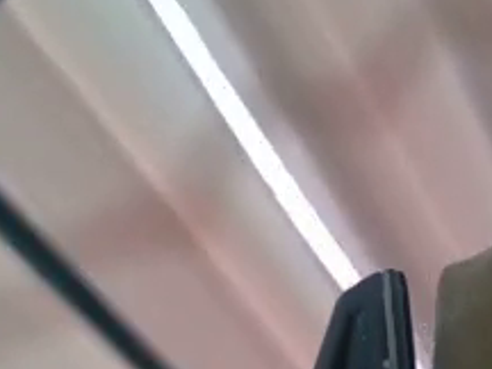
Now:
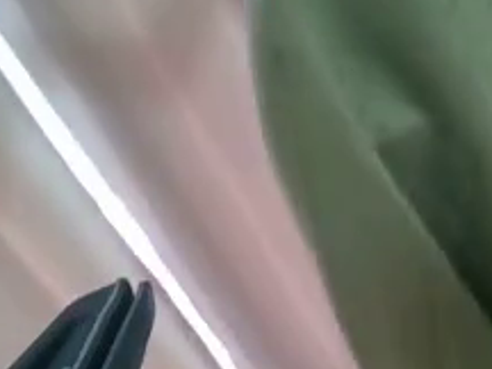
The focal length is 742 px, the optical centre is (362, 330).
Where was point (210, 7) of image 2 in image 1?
[421, 44]
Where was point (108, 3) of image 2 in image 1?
[323, 46]
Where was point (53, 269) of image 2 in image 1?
[261, 295]
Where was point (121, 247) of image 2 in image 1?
[325, 274]
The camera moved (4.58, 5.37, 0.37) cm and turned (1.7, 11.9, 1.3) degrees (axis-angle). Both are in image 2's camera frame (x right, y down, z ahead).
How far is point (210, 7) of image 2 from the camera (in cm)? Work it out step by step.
Match in image 1: (421, 44)
Lens distortion: small
With the camera's turn undone = (421, 44) rotated by (-1.7, -11.9, -1.3) degrees = (260, 68)
Disparity in y = 68 - 7 = 61 px
Pixels from centre = 68 - 330 = -262 px
Depth = (focal length · move down - pixels from centre · move ahead) / disparity = (742 · 5.37 - (-262) · 0.37) / 61 = (3984.54 - (-96.94)) / 61 = 4081.48 / 61 = 66.9 cm
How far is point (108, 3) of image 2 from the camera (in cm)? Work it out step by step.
Match in image 1: (323, 46)
Lens distortion: small
With the camera's turn undone = (323, 46) rotated by (-1.7, -11.9, -1.3) degrees = (159, 65)
Disparity in y = 65 - 3 = 62 px
Pixels from centre = 65 - 330 = -265 px
Depth = (focal length · move down - pixels from centre · move ahead) / disparity = (742 · 5.37 - (-265) · 0.37) / 62 = (3984.54 - (-98.05)) / 62 = 4082.59 / 62 = 65.8 cm
